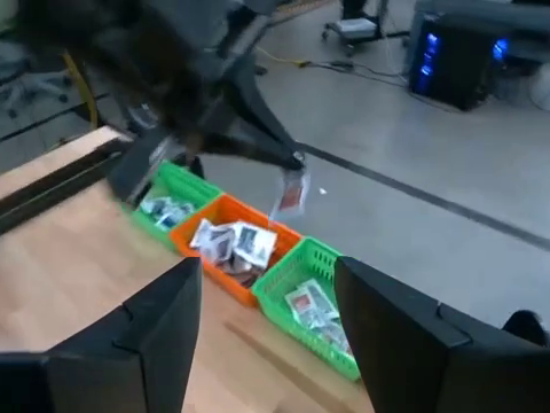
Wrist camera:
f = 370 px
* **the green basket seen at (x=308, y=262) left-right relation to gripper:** right
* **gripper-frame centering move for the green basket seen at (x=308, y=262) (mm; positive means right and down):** [82, 186]
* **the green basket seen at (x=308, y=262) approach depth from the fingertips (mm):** 339
